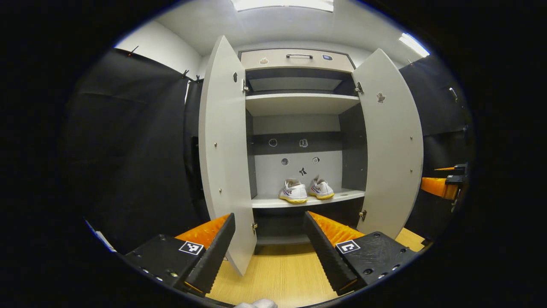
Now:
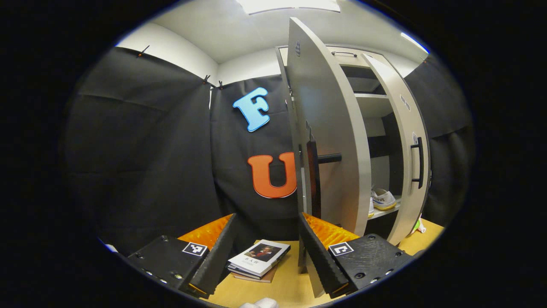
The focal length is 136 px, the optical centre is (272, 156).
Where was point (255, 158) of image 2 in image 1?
hidden
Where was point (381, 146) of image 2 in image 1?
[334, 141]
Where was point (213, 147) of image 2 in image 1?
[186, 136]
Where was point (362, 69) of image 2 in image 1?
[314, 70]
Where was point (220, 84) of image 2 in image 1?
[197, 78]
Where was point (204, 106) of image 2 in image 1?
[181, 98]
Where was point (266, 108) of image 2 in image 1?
hidden
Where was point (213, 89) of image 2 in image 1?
[191, 83]
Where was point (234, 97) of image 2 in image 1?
hidden
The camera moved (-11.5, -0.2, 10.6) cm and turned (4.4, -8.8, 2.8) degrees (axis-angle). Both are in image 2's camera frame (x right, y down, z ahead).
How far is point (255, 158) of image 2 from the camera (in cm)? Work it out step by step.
In image 1: hidden, so can't triangulate
Depth ≈ 89.2 cm
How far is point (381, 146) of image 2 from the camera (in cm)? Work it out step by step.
In image 1: (334, 141)
Lens distortion: too large to triangulate
Depth ≈ 53.8 cm
